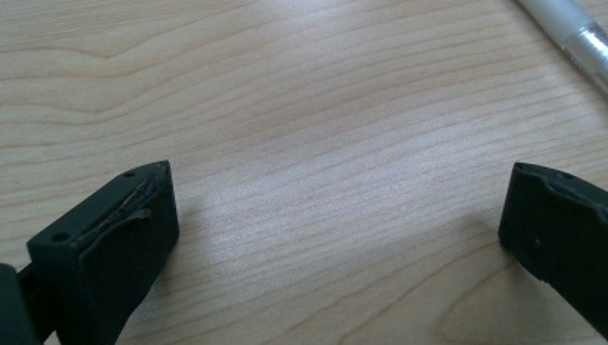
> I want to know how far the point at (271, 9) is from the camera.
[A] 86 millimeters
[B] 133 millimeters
B
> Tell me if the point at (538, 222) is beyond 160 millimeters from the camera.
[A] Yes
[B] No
B
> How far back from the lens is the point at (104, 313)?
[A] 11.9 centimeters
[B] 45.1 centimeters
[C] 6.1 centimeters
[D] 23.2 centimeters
C
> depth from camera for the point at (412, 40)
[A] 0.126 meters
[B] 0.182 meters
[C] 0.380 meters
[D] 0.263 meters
A
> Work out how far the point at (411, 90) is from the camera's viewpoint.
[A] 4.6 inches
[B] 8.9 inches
A
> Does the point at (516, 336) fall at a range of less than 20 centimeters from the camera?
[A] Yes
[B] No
A
